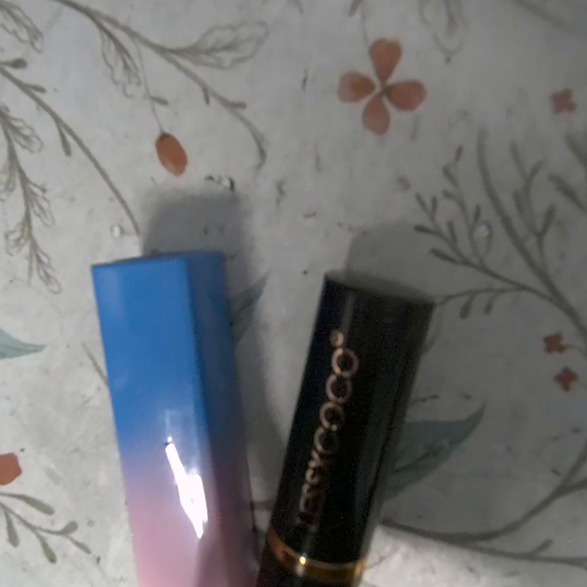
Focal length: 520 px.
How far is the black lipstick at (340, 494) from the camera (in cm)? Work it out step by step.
Physical span ≈ 1.8 cm
Opposite edges: (280, 480), (380, 504)
Span in pixels = sqrt((380 - 280)^2 + (504 - 480)^2) = 103 px
Distance from the camera = focal length * physical span / span in pixels = 520 * 1.8 / 103 = 9.1 cm
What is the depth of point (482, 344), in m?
0.098
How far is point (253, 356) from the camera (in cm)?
10.8
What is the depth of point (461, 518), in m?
0.105
